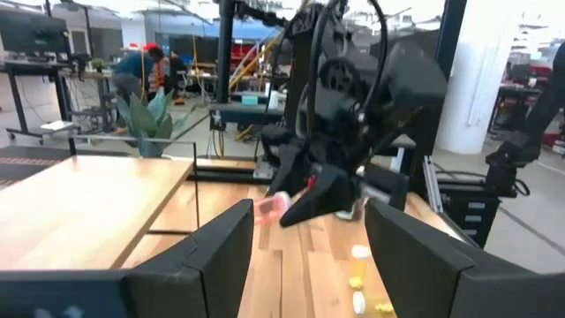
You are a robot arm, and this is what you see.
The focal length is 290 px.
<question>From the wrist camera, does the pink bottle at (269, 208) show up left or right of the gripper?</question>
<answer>left</answer>
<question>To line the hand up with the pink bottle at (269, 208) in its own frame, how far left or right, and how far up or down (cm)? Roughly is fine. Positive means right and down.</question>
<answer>-2, 7</answer>
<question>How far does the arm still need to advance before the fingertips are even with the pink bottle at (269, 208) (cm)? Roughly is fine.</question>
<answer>13</answer>
